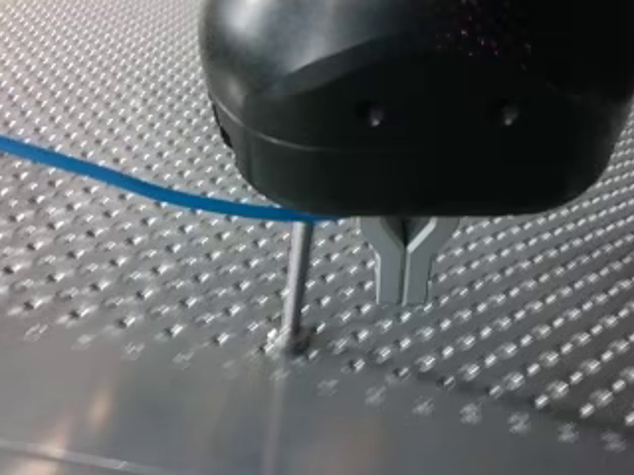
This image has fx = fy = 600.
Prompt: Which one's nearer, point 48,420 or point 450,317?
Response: Weighing point 48,420 against point 450,317 for camera distance, the nearer is point 48,420.

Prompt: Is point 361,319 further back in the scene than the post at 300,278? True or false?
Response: true

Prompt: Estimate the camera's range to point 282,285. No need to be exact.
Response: The distance from the camera to point 282,285 comes out to 299 millimeters.

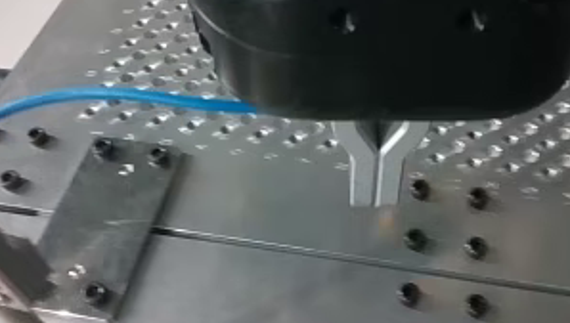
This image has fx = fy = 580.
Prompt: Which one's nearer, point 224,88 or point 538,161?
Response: Weighing point 224,88 against point 538,161 for camera distance, the nearer is point 538,161.

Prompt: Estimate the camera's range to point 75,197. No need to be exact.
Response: The distance from the camera to point 75,197 comes out to 306 millimeters.

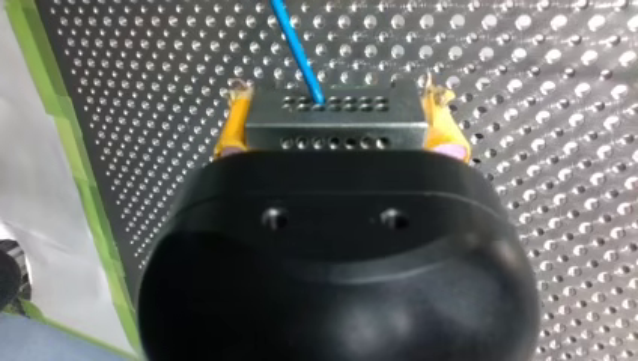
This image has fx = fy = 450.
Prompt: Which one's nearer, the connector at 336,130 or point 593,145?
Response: Weighing the connector at 336,130 against point 593,145 for camera distance, the nearer is the connector at 336,130.

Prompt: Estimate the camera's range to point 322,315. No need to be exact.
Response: The distance from the camera to point 322,315 comes out to 61 millimeters.

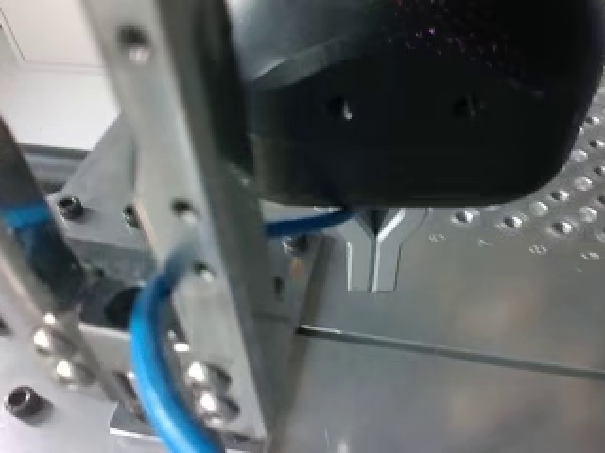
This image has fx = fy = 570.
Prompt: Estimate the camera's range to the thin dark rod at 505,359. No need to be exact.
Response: The distance from the camera to the thin dark rod at 505,359 comes out to 196 millimeters.

